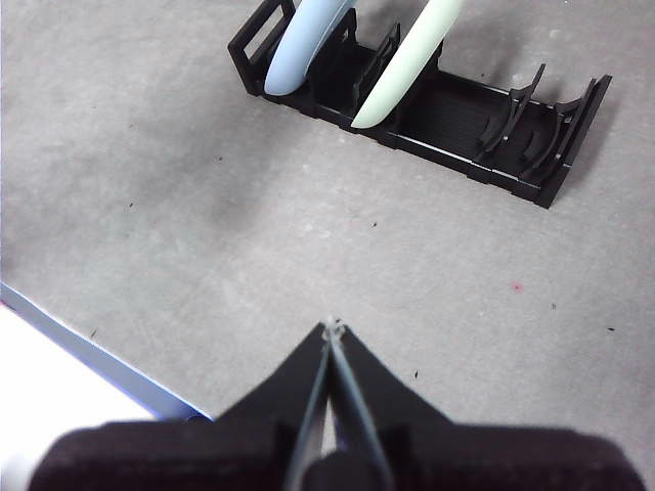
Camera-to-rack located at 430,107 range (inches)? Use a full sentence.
The rack located at 430,107 appears at a camera distance of 21.7 inches.
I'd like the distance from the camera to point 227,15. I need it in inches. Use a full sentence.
Point 227,15 has a depth from the camera of 26.7 inches.
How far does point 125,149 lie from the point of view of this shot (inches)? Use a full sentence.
The distance from the camera to point 125,149 is 23.8 inches.
